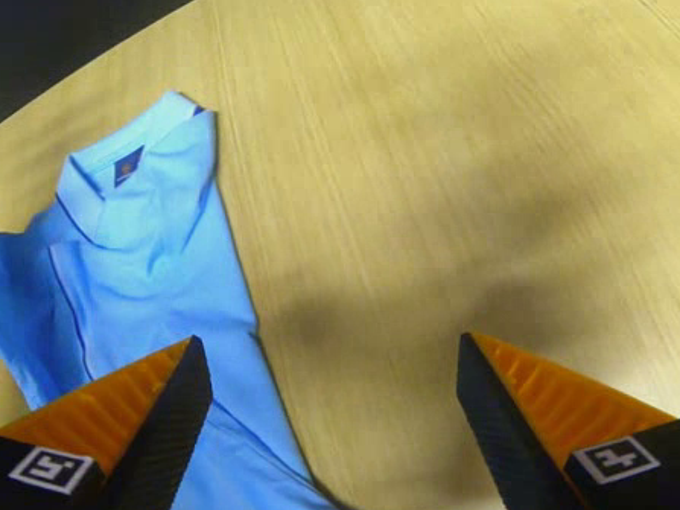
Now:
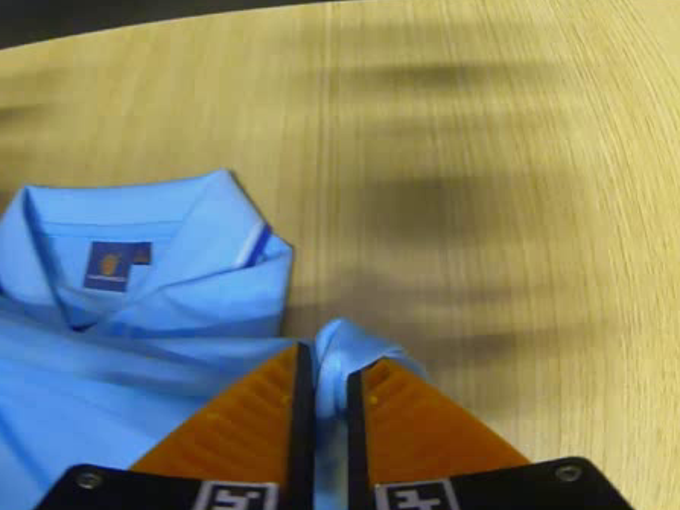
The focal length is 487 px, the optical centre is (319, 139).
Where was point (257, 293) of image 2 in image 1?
[201, 141]
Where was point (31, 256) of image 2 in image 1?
[84, 187]
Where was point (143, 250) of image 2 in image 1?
[140, 151]
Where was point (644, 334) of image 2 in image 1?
[426, 75]
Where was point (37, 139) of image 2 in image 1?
[68, 137]
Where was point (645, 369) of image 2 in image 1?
[435, 93]
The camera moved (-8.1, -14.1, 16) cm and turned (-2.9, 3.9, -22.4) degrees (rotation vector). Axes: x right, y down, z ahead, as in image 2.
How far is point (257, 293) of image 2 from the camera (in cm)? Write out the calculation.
In image 1: (201, 141)
Lens distortion: too large to triangulate
Depth by eye ≈ 21.7 cm
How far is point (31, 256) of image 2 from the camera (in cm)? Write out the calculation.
In image 1: (84, 187)
Lens distortion: too large to triangulate
Depth by eye ≈ 24.5 cm
